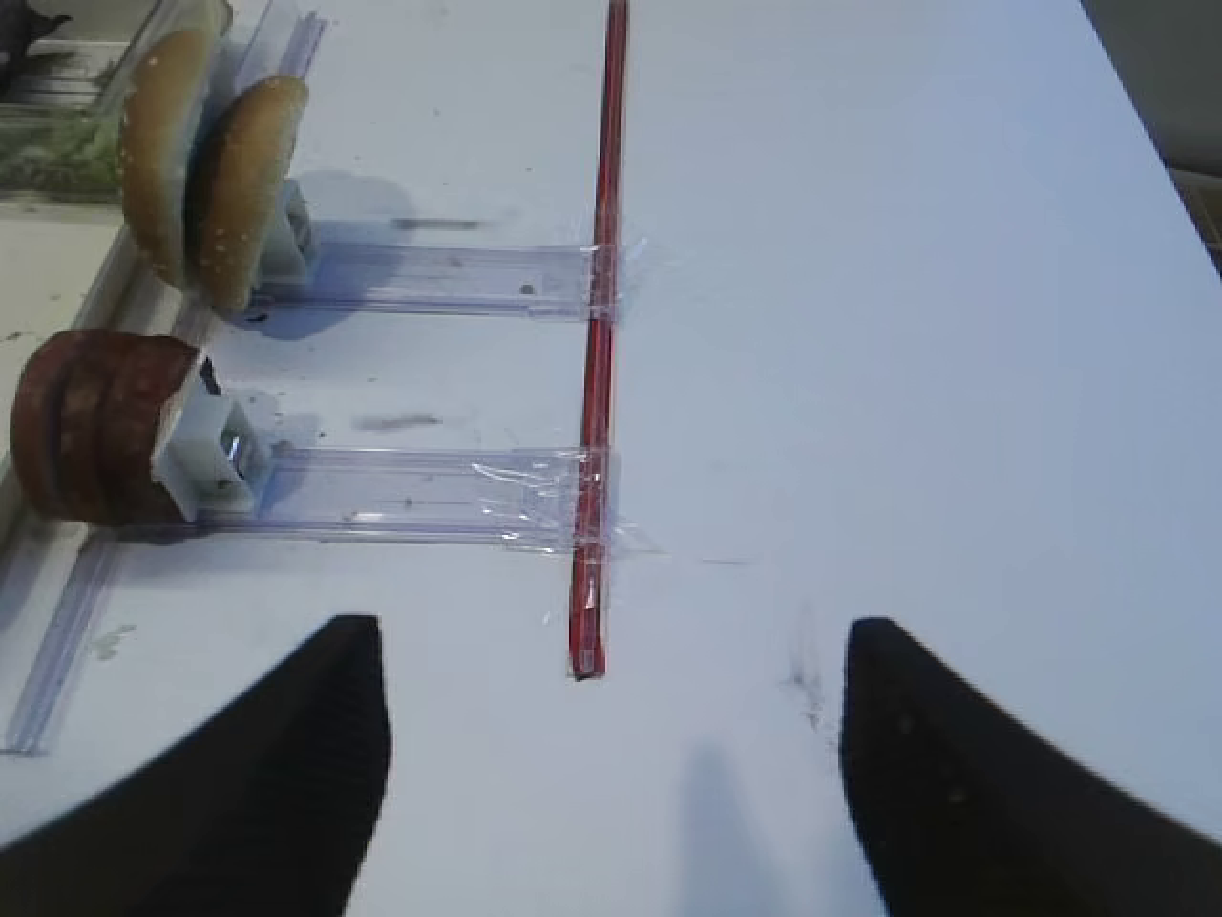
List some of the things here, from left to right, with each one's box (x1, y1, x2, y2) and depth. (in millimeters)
- clear plastic container: [0, 0, 304, 204]; 418 mm
- clear plastic strip: [4, 533, 120, 755]; 315 mm
- sesame burger bun: [118, 0, 233, 288]; 306 mm
- clear plastic strip: [124, 449, 588, 552]; 336 mm
- sesame burger bun: [187, 76, 309, 313]; 321 mm
- clear plastic strip: [252, 235, 596, 321]; 401 mm
- clear plastic strip: [279, 13, 327, 78]; 504 mm
- red rod: [569, 0, 628, 680]; 303 mm

